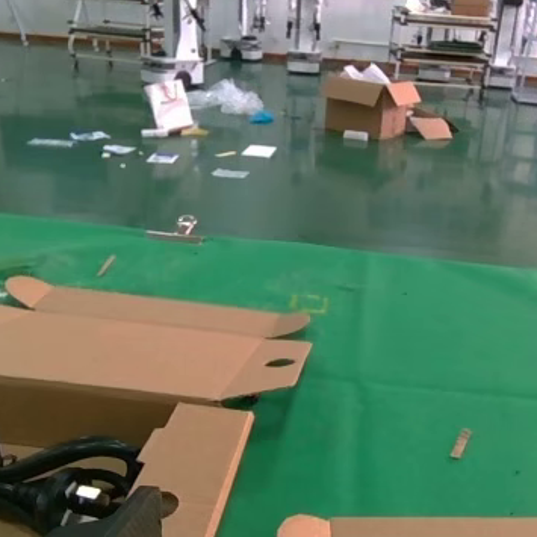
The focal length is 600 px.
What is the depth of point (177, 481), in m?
0.320
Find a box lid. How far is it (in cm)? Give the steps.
Pixel: (40, 295)
Endpoints: (8, 290), (300, 329)
Apparent size = √((300 − 8)² + (329 − 290)²) = 295 px
True size ≈ 29.2 cm
Depth = focal length × true size / apparent size = 600 × 29.2 / 295 = 59.4 cm
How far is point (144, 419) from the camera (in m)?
0.399
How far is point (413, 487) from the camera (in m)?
0.406
